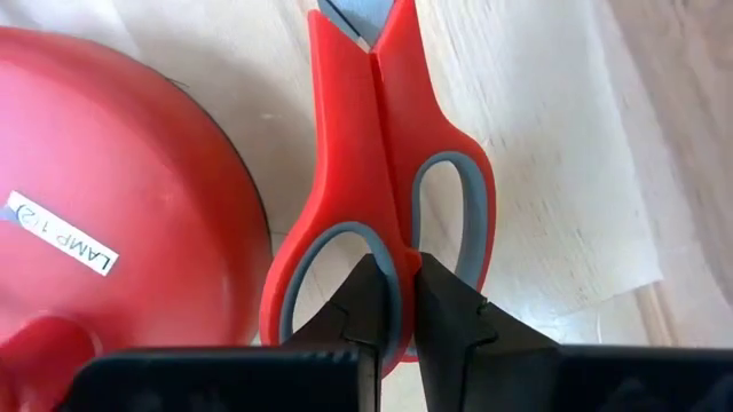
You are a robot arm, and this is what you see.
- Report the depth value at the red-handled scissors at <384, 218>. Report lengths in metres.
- 0.086m
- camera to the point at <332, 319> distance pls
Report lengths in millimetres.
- 66mm
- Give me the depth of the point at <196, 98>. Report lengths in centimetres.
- 12.0cm
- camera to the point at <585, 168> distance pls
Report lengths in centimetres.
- 12.1cm
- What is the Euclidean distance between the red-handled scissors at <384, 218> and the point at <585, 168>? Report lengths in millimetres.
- 78mm
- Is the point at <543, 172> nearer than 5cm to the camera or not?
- no
